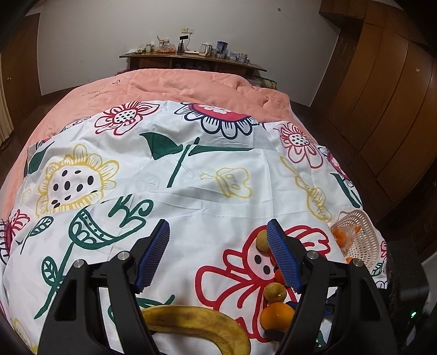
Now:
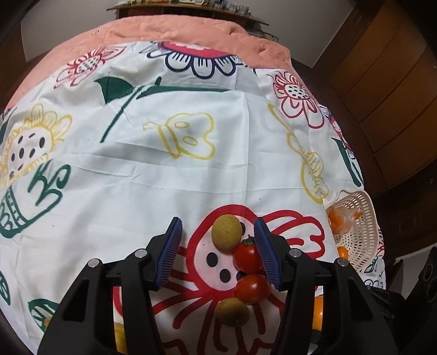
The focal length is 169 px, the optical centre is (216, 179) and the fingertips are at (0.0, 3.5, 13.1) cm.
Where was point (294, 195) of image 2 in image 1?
[303, 215]
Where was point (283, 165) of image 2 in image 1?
[294, 197]
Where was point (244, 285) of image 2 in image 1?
[278, 276]
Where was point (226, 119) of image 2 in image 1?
[254, 171]
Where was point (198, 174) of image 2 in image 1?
[243, 207]
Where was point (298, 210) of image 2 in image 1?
[307, 224]
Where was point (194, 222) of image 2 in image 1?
[244, 237]
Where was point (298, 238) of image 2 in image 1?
[310, 242]
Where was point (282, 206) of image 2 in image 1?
[297, 223]
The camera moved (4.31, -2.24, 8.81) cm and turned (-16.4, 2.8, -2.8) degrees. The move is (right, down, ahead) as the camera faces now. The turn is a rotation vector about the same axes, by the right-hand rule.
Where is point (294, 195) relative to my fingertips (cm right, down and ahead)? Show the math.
Match in image 1: (303, 215)
Lens distortion: too large to triangulate
Estimated depth ≈ 16.3 cm
Right of the camera ≈ 8.1 cm
Down from the camera ≈ 1.6 cm
Offset = (right, down, depth) - fingertips = (8.1, 1.6, 16.3) - (0.0, 3.5, 13.1) = (8.1, -1.9, 3.2) cm
If I closed now, would that point be between the fingertips? no
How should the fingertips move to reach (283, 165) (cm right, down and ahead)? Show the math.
Match in image 1: (294, 197)
Lens distortion: too large to triangulate
Estimated depth ≈ 17.5 cm
Right of the camera ≈ 7.3 cm
Down from the camera ≈ -1.6 cm
Offset = (right, down, depth) - fingertips = (7.3, -1.6, 17.5) - (0.0, 3.5, 13.1) = (7.3, -5.1, 4.4) cm
If I closed now, would that point be between the fingertips? no
